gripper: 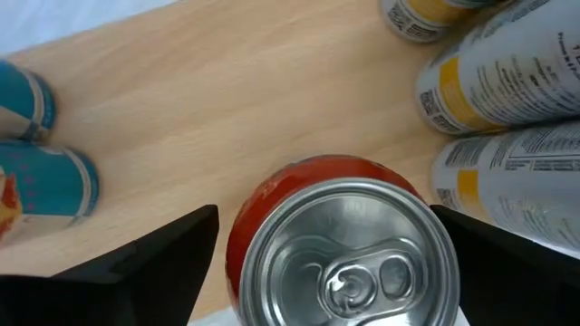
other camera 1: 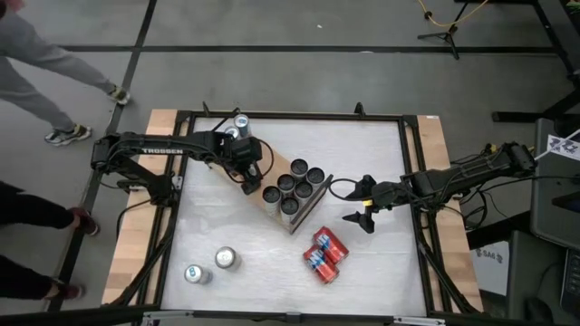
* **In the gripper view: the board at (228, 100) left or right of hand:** Left.
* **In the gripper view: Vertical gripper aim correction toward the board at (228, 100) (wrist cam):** Up.
